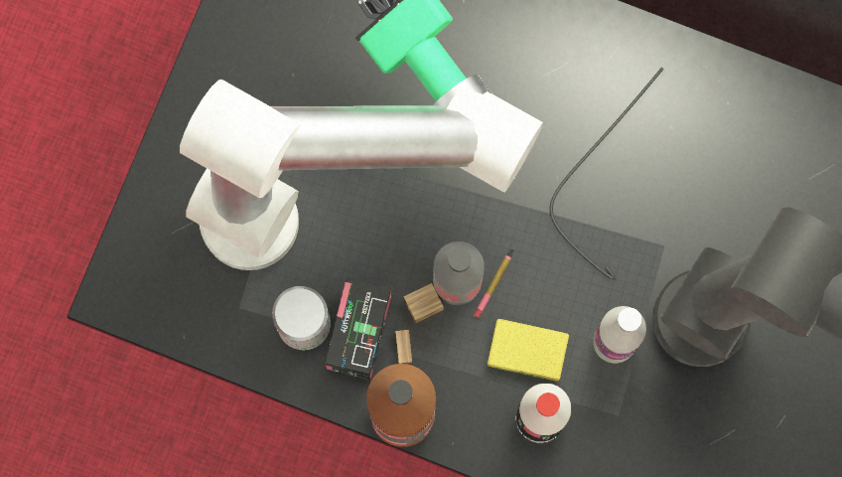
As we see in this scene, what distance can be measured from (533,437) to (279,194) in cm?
47.4

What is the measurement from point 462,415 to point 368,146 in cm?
48.8

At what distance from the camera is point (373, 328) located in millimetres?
3076

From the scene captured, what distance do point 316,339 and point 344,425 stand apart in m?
0.14

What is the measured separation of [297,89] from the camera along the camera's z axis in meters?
3.21

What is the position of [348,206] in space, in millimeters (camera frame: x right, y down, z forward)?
(-102, -45, 3181)

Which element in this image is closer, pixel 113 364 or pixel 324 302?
pixel 324 302

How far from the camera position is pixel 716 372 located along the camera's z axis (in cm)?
314.2

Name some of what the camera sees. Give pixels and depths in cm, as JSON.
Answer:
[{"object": "block", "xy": [403, 347], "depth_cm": 312.4}, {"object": "can", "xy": [301, 318], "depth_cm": 304.3}]

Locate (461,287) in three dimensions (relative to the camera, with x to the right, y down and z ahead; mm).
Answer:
(53, 65, 3020)

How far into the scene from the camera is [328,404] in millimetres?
3135

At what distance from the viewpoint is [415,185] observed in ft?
10.45

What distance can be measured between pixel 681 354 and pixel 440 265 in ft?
1.19

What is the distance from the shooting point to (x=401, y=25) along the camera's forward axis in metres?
2.94

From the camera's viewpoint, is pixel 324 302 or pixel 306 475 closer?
pixel 324 302

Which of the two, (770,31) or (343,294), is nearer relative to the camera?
(343,294)

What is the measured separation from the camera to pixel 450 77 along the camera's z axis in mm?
2924

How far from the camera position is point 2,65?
159.99 inches
